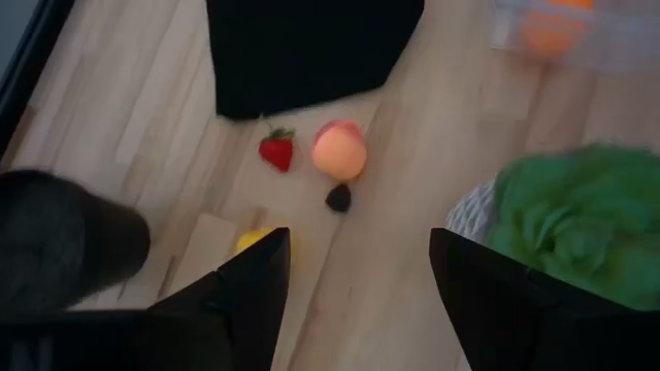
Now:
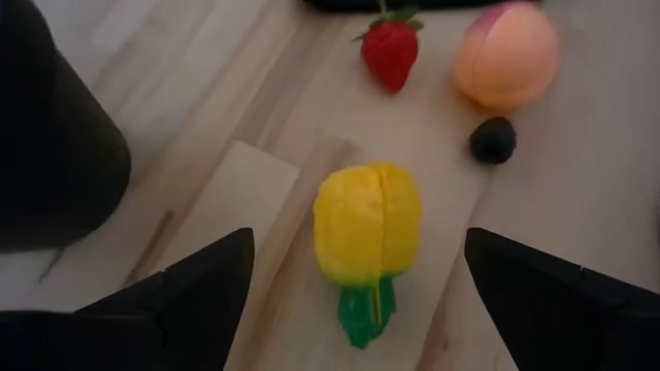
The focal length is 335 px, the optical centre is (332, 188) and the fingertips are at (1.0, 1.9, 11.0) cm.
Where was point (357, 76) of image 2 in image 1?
[264, 163]
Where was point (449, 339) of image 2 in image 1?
[318, 311]
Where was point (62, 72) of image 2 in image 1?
[105, 212]
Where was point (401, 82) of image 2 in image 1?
[287, 167]
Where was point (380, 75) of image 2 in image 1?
[274, 164]
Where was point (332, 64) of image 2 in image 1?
[249, 155]
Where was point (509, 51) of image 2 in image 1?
[330, 156]
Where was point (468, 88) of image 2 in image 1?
[322, 169]
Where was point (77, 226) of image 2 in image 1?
[130, 270]
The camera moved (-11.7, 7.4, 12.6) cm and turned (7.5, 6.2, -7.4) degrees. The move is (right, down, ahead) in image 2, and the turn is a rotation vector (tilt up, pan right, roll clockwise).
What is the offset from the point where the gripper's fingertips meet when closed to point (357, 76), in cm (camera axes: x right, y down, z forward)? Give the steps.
In image 1: (264, 163)
Lens distortion: small
Without the rotation = (264, 163) rotated by (-7.5, -6.2, 7.4) degrees = (227, 196)
Shift in x = 227 − 357 = -130 px
Pixels from centre = 227 − 332 = -105 px
Depth = (focal length × move right − pixels from centre × move ahead) ÷ shift = (335 × (-11.7) − (-105) × 12.6) ÷ (-130) = (-3919.5 − (-1323)) ÷ (-130) = -2596.5 ÷ (-130) = 20.0 cm
Right of the camera = (x − centre x) × depth ÷ focal length = (357 − 332) × 20.0 ÷ 335 = 1.5 cm
Down from the camera = (y − centre y) × depth ÷ focal length = (76 − 188) × 20.0 ÷ 335 = -6.7 cm
From the fingertips = (right, down, depth) − fingertips = (1.5, -6.7, 20.0) − (1.0, 1.9, 11.0) = (0.5, -8.6, 9.0) cm
Between the fingers? no
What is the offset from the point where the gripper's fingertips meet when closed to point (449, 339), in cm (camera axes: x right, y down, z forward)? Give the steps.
In image 1: (318, 311)
Lens distortion: small
Without the rotation = (318, 311) rotated by (-7.5, -6.2, 7.4) degrees = (260, 360)
Shift in x = 260 − 449 = -189 px
Pixels from centre = 260 − 332 = -72 px
Depth = (focal length × move right − pixels from centre × move ahead) ÷ shift = (335 × (-11.7) − (-72) × 12.6) ÷ (-189) = (-3919.5 − (-907.2)) ÷ (-189) = -3012.3 ÷ (-189) = 15.9 cm
Right of the camera = (x − centre x) × depth ÷ focal length = (449 − 332) × 15.9 ÷ 335 = 5.6 cm
Down from the camera = (y − centre y) × depth ÷ focal length = (339 − 188) × 15.9 ÷ 335 = 7.2 cm
From the fingertips = (right, down, depth) − fingertips = (5.6, 7.2, 15.9) − (1.0, 1.9, 11.0) = (4.6, 5.3, 4.9) cm
Between the fingers? no
